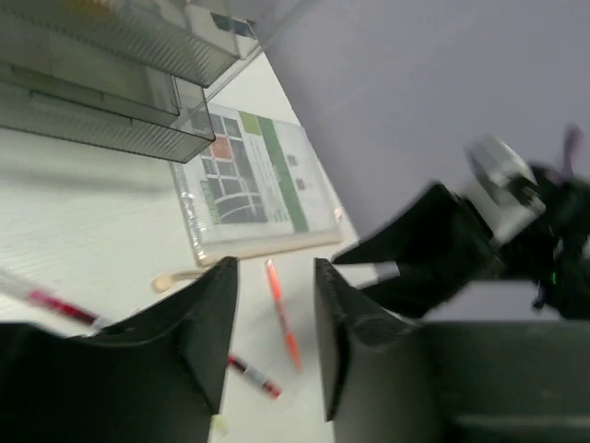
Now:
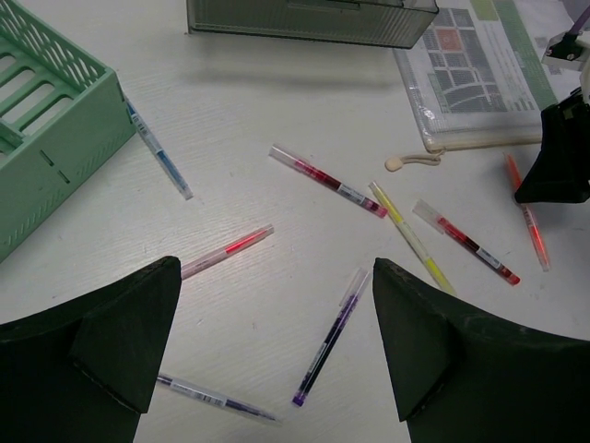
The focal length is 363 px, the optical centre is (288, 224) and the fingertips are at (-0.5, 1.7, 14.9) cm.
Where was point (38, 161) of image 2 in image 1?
out of view
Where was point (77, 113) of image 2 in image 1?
out of view
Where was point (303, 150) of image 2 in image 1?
[45, 275]
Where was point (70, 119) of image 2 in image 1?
out of view
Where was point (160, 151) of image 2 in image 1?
out of view
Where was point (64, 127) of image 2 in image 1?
out of view
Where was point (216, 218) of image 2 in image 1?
out of view
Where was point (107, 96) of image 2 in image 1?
out of view
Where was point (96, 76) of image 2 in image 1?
out of view
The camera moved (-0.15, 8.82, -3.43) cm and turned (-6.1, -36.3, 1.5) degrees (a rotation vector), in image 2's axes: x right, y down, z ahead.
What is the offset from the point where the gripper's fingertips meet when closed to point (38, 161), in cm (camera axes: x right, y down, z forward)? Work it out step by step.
Same point in image 1: out of view, so can't triangulate
Depth by eye ~ 26.8 cm
Right of the camera ~ -18.7 cm
Down from the camera ~ -4.7 cm
Offset = (right, down, depth) - fingertips = (-18.7, -4.7, 26.8) - (-0.5, 1.7, 14.9) = (-18.2, -6.4, 11.9) cm
Between the fingers? no
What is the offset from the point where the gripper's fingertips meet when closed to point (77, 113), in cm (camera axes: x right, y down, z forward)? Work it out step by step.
Same point in image 1: out of view, so can't triangulate
Depth by eye ~ 27.4 cm
Right of the camera ~ -16.1 cm
Down from the camera ~ -8.5 cm
Offset = (right, down, depth) - fingertips = (-16.1, -8.5, 27.4) - (-0.5, 1.7, 14.9) = (-15.6, -10.2, 12.5) cm
Between the fingers? no
